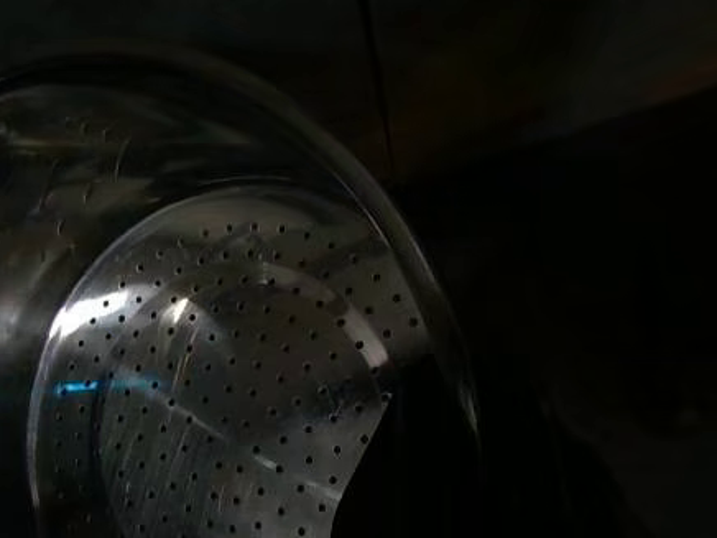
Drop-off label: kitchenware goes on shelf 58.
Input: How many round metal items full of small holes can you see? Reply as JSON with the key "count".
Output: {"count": 1}
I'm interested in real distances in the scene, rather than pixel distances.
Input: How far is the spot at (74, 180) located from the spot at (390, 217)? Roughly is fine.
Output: Straight-line distance, the spot at (74, 180) to the spot at (390, 217): 0.12 m.
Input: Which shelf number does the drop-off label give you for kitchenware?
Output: The label gives shelf 58 for kitchenware.
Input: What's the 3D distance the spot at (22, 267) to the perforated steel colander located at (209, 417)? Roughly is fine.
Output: The spot at (22, 267) and the perforated steel colander located at (209, 417) sit about 0.07 m from each other.
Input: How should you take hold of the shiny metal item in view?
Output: Grip it firmly by its rim, since the smooth metal could slip.
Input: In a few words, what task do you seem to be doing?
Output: Possibly handling a metal strainer
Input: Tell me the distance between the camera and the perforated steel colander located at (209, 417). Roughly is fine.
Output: Measured from the camera, the perforated steel colander located at (209, 417) is 0.18 m away.
